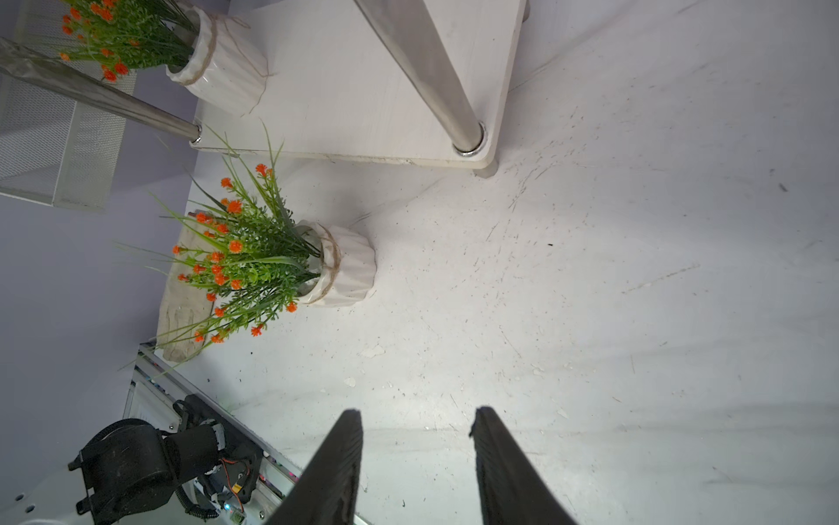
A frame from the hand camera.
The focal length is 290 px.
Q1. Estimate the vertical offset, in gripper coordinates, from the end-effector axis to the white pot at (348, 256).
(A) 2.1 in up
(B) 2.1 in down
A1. B

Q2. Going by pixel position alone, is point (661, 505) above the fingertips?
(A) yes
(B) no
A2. B

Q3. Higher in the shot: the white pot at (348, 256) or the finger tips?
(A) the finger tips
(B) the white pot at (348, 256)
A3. B

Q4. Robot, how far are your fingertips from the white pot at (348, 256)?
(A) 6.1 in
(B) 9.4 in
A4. B

